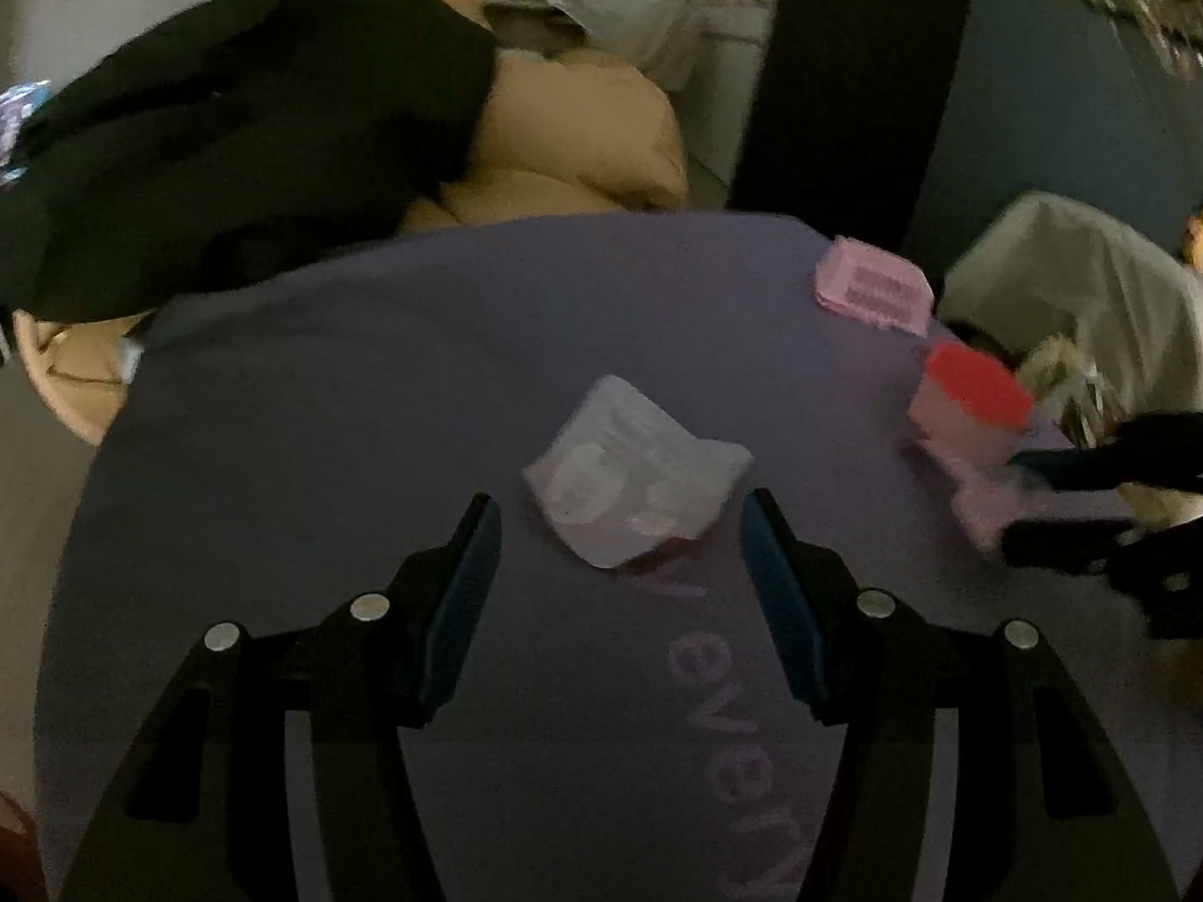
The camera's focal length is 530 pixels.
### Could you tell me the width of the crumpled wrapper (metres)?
0.068

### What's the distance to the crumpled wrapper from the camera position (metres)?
0.196

